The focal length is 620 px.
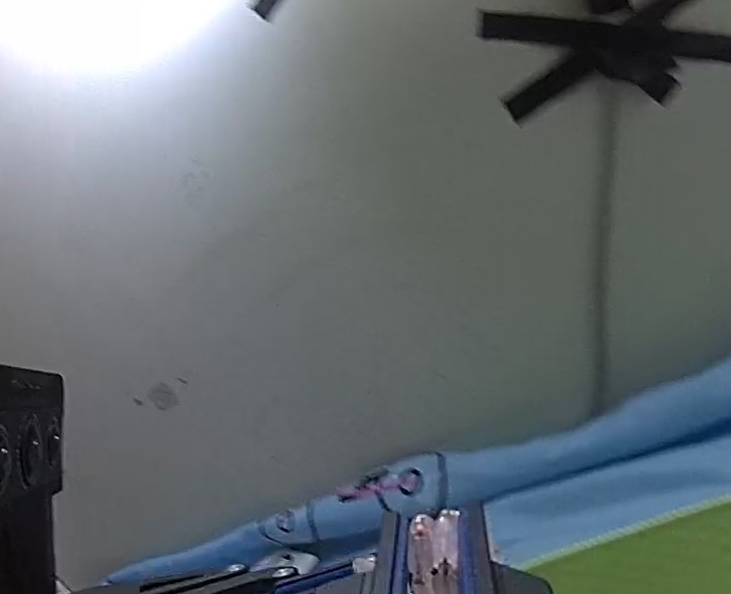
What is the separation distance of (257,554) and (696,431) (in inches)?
17.57

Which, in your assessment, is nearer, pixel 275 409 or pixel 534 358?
pixel 534 358

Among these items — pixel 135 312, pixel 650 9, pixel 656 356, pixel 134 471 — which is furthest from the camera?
pixel 134 471

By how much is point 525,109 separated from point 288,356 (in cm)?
27.1

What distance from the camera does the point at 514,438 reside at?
456 mm

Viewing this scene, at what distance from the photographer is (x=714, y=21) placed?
0.295 m

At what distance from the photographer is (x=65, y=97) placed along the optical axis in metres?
0.481

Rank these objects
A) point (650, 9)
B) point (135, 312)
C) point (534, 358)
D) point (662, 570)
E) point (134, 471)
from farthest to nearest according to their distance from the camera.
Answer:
point (134, 471) → point (135, 312) → point (534, 358) → point (650, 9) → point (662, 570)

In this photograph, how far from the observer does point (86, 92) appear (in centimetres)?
47.2

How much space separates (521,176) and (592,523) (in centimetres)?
22.5

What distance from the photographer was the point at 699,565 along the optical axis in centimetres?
23.7

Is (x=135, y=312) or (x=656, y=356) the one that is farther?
(x=135, y=312)

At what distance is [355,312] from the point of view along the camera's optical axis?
0.464 meters

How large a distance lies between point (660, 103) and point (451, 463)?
0.976 ft

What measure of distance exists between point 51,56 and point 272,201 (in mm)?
258

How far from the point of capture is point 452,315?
0.436 m

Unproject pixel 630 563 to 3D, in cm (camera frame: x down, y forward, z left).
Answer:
(12.6, 25.5, -12.6)

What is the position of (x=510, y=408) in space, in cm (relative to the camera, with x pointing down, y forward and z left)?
(8.3, 44.7, -10.8)

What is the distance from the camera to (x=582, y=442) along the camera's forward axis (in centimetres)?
38.4

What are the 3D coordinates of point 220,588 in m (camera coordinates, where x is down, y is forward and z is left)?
(0.086, 0.169, 0.046)

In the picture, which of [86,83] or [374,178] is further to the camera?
[86,83]

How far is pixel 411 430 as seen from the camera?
1.607 feet

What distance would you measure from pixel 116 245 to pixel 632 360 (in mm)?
437
